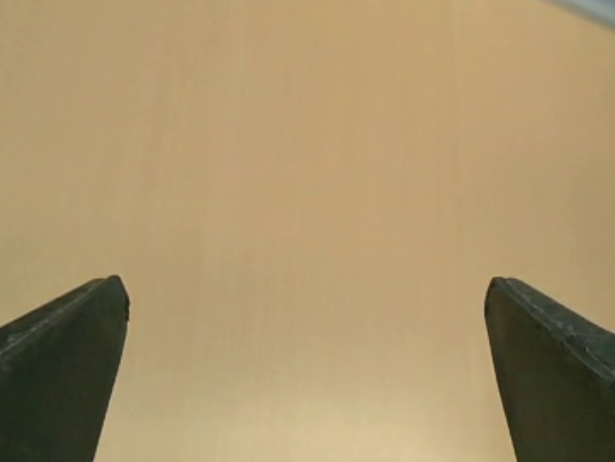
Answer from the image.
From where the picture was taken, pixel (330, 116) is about 50 cm away.
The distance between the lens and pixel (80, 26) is 44 cm.
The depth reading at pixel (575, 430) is 10 cm.
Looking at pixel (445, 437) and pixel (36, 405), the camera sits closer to pixel (36, 405).
